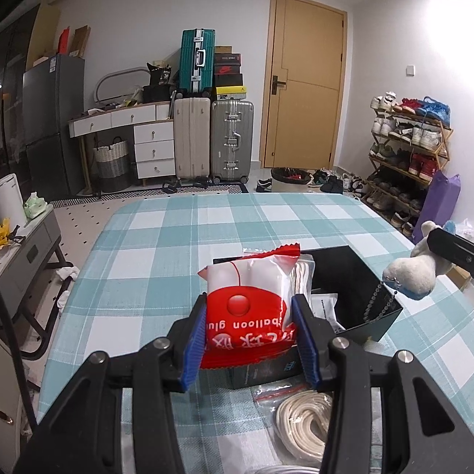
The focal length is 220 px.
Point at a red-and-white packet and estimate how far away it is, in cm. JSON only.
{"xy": [250, 326], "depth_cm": 9.8}
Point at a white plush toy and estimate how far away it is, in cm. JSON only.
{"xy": [412, 275], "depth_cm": 11.2}
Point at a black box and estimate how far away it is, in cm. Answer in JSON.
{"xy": [341, 272], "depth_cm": 28.7}
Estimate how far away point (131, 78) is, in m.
1.449
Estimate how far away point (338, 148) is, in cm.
240.3
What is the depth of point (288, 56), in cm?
170.9
